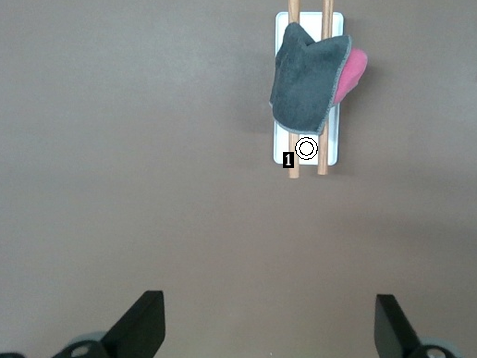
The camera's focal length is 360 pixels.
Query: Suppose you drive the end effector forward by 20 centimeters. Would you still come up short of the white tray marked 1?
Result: yep
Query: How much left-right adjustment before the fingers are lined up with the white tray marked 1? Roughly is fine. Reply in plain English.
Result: About 3 centimeters right, I think.
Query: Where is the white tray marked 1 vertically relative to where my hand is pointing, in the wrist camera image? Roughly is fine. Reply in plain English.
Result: It's 7 centimeters up.
